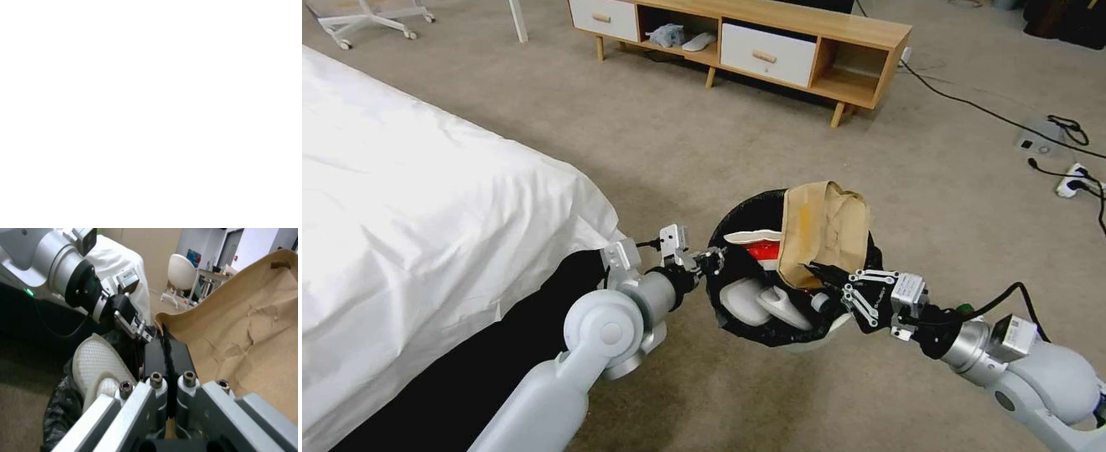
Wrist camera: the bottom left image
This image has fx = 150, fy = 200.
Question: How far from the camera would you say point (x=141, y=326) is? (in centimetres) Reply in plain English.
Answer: The range from the camera to point (x=141, y=326) is 26.1 centimetres.

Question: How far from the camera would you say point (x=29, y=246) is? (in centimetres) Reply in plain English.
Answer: The range from the camera to point (x=29, y=246) is 22.0 centimetres.

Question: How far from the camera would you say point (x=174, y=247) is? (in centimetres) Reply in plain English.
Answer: The range from the camera to point (x=174, y=247) is 358.2 centimetres.

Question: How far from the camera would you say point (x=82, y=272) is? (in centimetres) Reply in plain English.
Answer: The range from the camera to point (x=82, y=272) is 23.8 centimetres.

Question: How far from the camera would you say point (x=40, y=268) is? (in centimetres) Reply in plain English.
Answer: The range from the camera to point (x=40, y=268) is 22.8 centimetres.

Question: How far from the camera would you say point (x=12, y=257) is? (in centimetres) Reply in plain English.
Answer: The range from the camera to point (x=12, y=257) is 21.9 centimetres.

